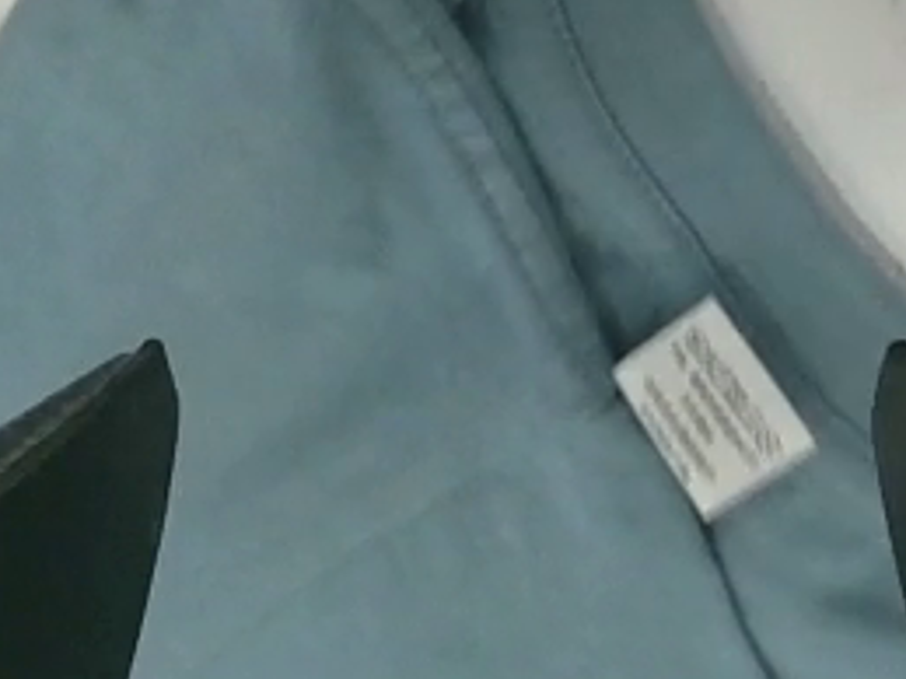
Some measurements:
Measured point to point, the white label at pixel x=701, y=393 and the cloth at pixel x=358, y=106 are 7 centimeters apart.
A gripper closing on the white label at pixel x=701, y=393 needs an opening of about 2 centimeters.
